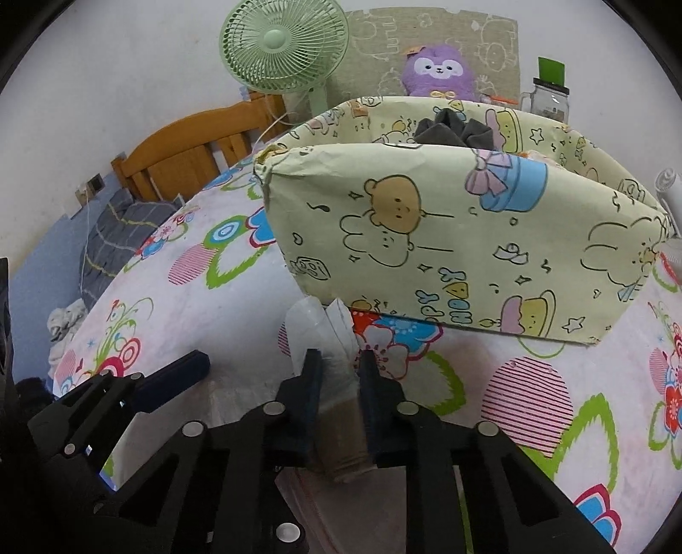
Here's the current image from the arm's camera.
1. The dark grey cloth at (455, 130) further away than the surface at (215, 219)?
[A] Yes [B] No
[B] No
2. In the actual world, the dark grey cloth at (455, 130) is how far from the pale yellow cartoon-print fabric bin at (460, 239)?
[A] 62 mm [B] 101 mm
[B] 101 mm
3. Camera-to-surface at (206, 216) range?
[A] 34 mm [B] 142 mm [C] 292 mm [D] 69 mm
[C] 292 mm
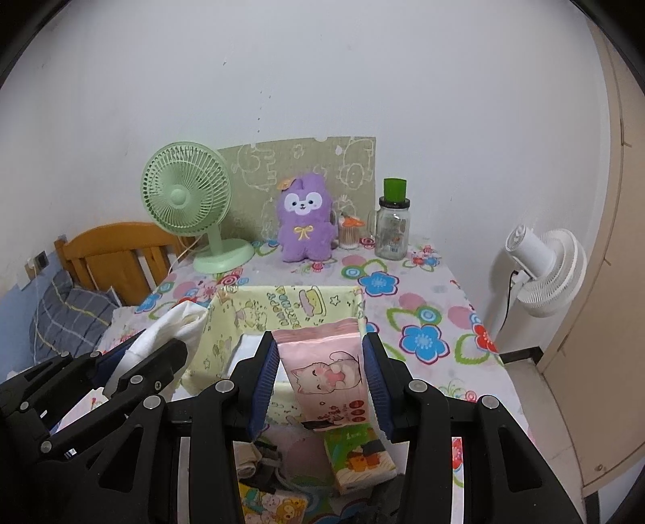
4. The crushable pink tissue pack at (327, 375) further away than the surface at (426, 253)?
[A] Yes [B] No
[B] No
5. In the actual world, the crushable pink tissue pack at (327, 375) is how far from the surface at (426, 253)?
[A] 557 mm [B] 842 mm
[A] 557 mm
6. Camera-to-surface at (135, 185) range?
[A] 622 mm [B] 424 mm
[A] 622 mm
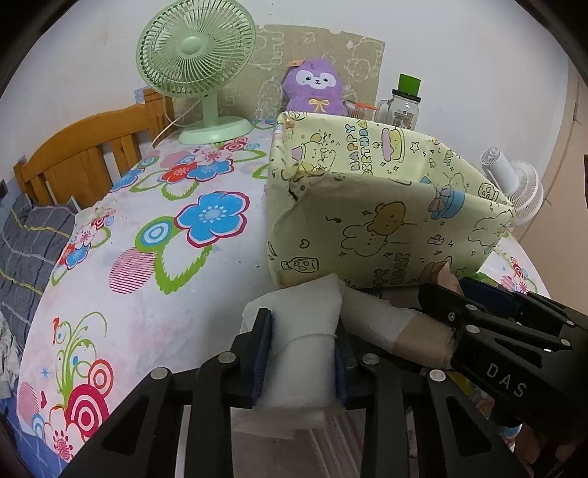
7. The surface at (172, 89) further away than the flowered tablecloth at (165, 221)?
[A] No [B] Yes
[B] Yes
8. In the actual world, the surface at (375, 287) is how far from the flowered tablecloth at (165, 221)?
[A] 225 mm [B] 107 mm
[A] 225 mm
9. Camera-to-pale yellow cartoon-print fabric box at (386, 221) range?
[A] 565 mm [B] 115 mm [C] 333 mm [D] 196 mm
[B] 115 mm
